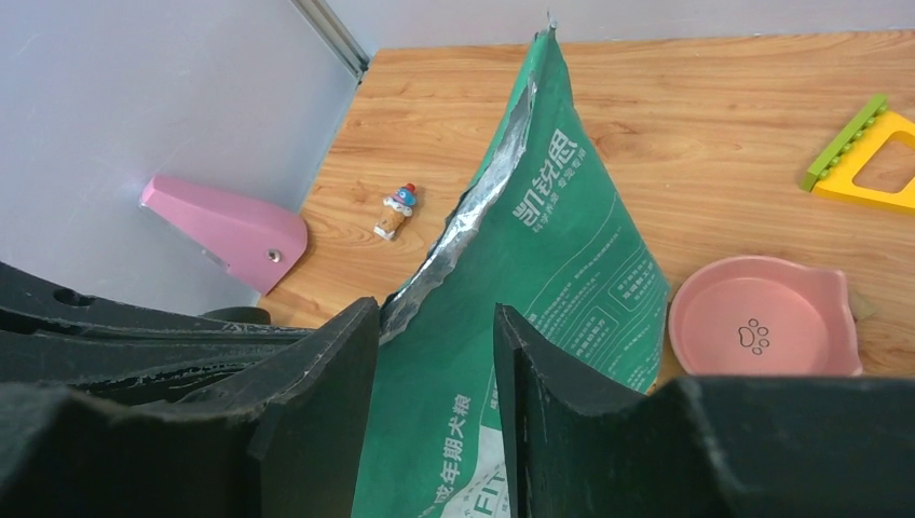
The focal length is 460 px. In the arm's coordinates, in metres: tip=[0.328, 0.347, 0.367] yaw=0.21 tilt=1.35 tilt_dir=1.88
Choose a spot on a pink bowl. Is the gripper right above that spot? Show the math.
Pink bowl: pixel (761, 323)
Going straight down, the gripper lands at: (481, 343)
Gap right in the picture ≈ 0.147 m
Gap up in the picture ≈ 0.072 m
Picture right, in the arm's axes = (cos(yaw), sin(yaw)) = (cos(0.21), sin(0.21)) = (0.978, 0.208)
Picture up, in the arm's axes = (-sin(yaw), cos(yaw)) = (-0.208, 0.978)
Move = gap right * picture right + gap up * picture up = 0.147 * (0.978, 0.208) + 0.072 * (-0.208, 0.978) = (0.129, 0.101) m
New position = tip + move = (0.328, 0.347) + (0.129, 0.101) = (0.457, 0.448) m
Length of the move = sqrt(0.129^2 + 0.101^2) = 0.164 m
Lined up (within 0.02 m)? 0.164 >= 0.02, so no
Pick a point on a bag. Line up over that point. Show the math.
Bag: pixel (538, 250)
Going straight down, the gripper lands at: (481, 343)
Gap right in the picture ≈ 0.026 m
Gap up in the picture ≈ 0.035 m
Picture right, in the arm's axes = (cos(yaw), sin(yaw)) = (cos(0.21), sin(0.21)) = (0.978, 0.208)
Picture up, in the arm's axes = (-sin(yaw), cos(yaw)) = (-0.208, 0.978)
Move = gap right * picture right + gap up * picture up = 0.026 * (0.978, 0.208) + 0.035 * (-0.208, 0.978) = (0.018, 0.040) m
New position = tip + move = (0.328, 0.347) + (0.018, 0.040) = (0.346, 0.387) m
Length of the move = sqrt(0.018^2 + 0.040^2) = 0.044 m
Lined up before moving (within 0.02 m)? 0.044 >= 0.02, so no
